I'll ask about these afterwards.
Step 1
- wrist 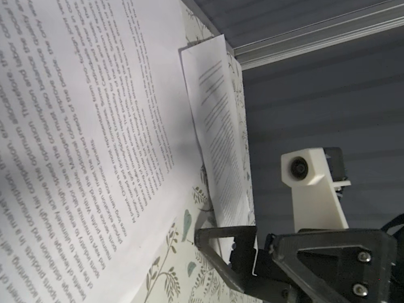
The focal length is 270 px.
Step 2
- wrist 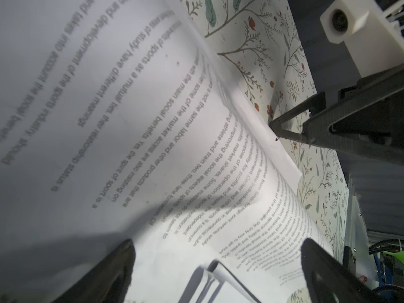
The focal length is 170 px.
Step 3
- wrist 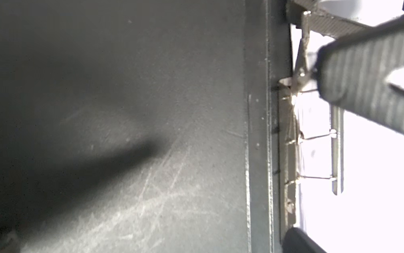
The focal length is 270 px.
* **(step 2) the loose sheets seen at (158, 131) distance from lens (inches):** 3.8
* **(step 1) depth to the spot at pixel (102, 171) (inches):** 5.5
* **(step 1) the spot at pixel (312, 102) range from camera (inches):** 25.6
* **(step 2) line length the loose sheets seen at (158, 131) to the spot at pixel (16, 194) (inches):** 2.4
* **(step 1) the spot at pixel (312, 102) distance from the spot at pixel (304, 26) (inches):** 5.4
